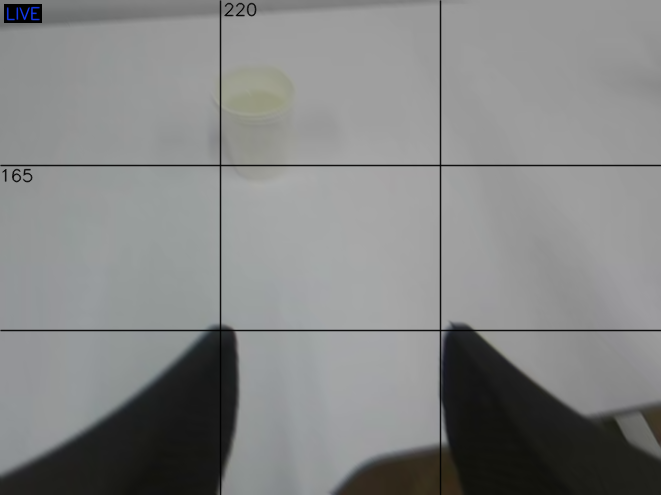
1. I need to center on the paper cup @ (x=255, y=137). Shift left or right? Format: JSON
{"value": "left"}
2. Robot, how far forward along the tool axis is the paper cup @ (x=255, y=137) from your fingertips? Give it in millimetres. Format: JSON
{"value_mm": 328}
